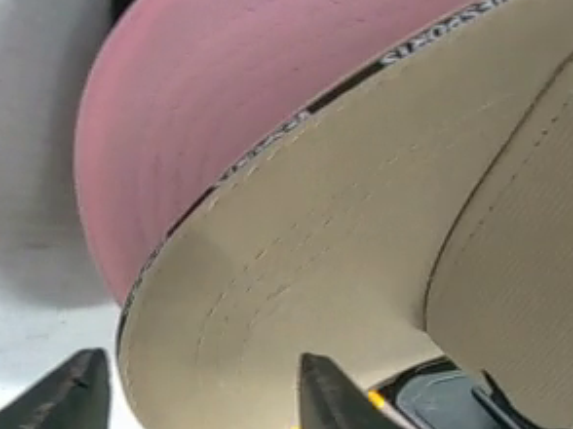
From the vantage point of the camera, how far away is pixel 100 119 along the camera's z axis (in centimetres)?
15.7

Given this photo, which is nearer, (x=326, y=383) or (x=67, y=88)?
(x=326, y=383)

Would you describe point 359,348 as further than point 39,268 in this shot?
No

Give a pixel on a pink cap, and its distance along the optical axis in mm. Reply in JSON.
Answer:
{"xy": [303, 24], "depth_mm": 148}

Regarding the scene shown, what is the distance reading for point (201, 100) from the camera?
152mm

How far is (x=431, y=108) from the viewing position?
5.26 inches

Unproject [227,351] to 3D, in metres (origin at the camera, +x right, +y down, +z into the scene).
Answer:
(-0.013, 0.029, 0.161)

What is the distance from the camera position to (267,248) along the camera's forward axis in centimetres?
14.3

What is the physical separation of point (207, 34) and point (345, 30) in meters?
0.03

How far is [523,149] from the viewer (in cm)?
14.0

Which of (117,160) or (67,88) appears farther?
(67,88)

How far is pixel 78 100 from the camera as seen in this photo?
0.633 ft

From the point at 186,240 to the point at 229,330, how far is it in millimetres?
28

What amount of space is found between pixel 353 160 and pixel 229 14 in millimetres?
40

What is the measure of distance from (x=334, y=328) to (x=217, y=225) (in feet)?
0.15

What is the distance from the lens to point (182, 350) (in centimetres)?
15.8

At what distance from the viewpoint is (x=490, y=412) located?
28.0 cm

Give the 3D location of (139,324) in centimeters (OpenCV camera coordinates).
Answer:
(-2.9, 2.2, 14.9)
